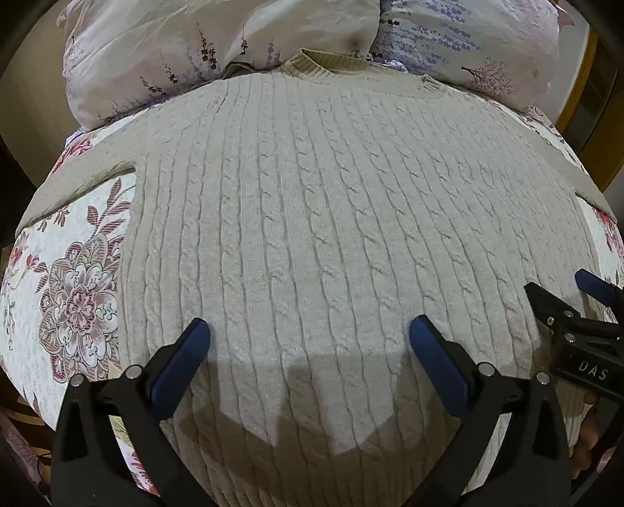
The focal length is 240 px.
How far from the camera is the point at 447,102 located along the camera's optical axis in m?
0.22

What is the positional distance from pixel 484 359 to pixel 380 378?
63 mm

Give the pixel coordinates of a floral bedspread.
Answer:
(78, 272)

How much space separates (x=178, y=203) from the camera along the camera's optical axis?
146 millimetres

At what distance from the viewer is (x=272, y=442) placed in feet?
0.28

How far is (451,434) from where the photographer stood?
0.08 meters

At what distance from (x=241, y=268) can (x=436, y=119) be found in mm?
239

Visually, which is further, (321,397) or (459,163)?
(459,163)

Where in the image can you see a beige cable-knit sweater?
[312,203]

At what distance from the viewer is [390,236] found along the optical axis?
0.436 ft

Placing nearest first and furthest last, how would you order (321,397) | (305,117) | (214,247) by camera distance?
(321,397) < (214,247) < (305,117)

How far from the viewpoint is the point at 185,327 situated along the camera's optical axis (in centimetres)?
10.9

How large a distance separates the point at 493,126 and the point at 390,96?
0.467 ft

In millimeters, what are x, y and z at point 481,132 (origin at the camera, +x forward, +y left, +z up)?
(192, -195, 138)

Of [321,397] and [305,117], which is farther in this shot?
[305,117]

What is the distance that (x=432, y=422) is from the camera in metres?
0.09

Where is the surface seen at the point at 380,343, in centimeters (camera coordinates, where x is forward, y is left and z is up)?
(10.7, -3.5, -4.3)

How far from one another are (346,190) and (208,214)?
0.09 meters

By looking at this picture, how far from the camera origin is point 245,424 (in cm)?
8.9
